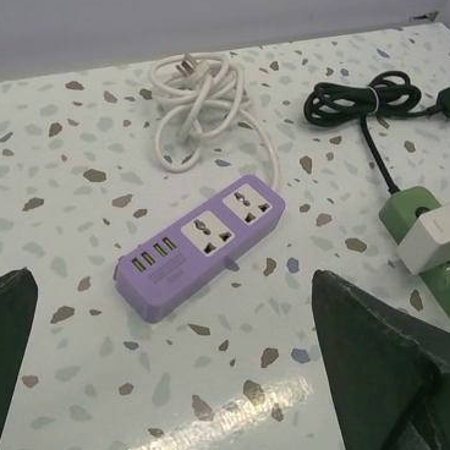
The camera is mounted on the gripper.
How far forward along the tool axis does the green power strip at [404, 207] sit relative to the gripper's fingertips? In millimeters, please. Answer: Approximately 211 mm.
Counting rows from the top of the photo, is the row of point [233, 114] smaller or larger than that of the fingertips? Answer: The row number is smaller for point [233, 114].
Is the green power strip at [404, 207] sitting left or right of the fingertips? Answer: From what I can see, right.
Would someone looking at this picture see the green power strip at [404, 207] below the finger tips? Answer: No.
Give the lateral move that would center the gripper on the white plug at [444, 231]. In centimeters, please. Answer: From here, 19.7 cm right.
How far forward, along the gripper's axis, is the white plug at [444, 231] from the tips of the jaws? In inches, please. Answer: I'd say 5.6 in.
